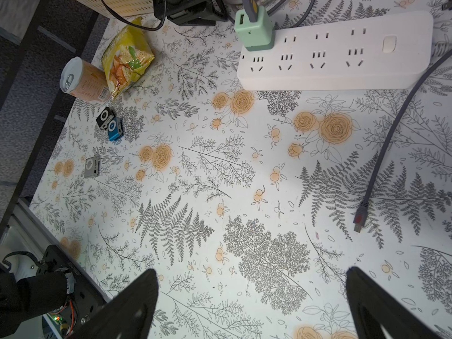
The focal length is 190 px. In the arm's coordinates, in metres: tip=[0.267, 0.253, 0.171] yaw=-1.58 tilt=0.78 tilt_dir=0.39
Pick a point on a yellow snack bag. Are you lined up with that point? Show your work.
Yellow snack bag: pixel (126, 58)
Spot straight below the gripper: (296, 243)
Offset right in the image: about -0.303 m
Offset up in the image: about 0.312 m
Image right, in the arm's axes = (cos(yaw), sin(yaw)) = (cos(-1.58), sin(-1.58)) = (-0.009, -1.000)
Image up, in the arm's axes = (-sin(yaw), cos(yaw)) = (1.000, -0.009)
Move = offset right * image right + offset up * image up = -0.303 * (-0.009, -1.000) + 0.312 * (1.000, -0.009) = (0.315, 0.300) m
Goal = tip + move = (0.267, 0.253) + (0.315, 0.300) = (0.582, 0.553) m
Distance to move = sqrt(0.315^2 + 0.300^2) = 0.435 m
Lined up (within 0.02 m)? 0.435 >= 0.02, so no
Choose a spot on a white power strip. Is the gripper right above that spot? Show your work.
White power strip: pixel (373, 52)
Spot straight below the gripper: (296, 243)
Offset right in the image: about 0.103 m
Offset up in the image: about 0.204 m
Image right, in the arm's axes = (cos(yaw), sin(yaw)) = (cos(-1.58), sin(-1.58)) = (-0.009, -1.000)
Image up, in the arm's axes = (-sin(yaw), cos(yaw)) = (1.000, -0.009)
Move = offset right * image right + offset up * image up = 0.103 * (-0.009, -1.000) + 0.204 * (1.000, -0.009) = (0.203, -0.105) m
Goal = tip + move = (0.267, 0.253) + (0.203, -0.105) = (0.470, 0.148) m
Distance to move = sqrt(0.203^2 + (-0.105)^2) = 0.229 m
Lined up (within 0.02 m)? 0.229 >= 0.02, so no
